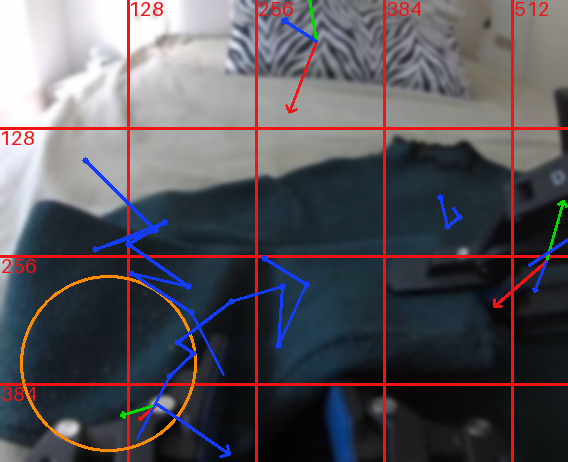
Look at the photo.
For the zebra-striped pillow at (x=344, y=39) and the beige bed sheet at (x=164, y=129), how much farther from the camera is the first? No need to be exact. 27 cm.
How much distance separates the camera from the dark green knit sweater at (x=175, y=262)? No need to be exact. 14 cm.
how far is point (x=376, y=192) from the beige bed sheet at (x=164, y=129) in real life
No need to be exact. 27 cm.
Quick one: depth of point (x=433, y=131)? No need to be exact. 41 cm.
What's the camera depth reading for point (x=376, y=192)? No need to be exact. 26 cm.
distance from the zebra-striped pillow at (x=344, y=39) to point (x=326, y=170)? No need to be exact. 54 cm.
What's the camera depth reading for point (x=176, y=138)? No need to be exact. 36 cm.
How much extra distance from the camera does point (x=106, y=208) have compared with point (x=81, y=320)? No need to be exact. 14 cm.
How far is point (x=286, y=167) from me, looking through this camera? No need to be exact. 30 cm.
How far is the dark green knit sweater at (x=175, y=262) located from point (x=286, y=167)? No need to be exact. 18 cm.
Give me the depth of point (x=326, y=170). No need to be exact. 28 cm.
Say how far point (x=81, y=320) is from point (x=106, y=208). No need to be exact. 16 cm.
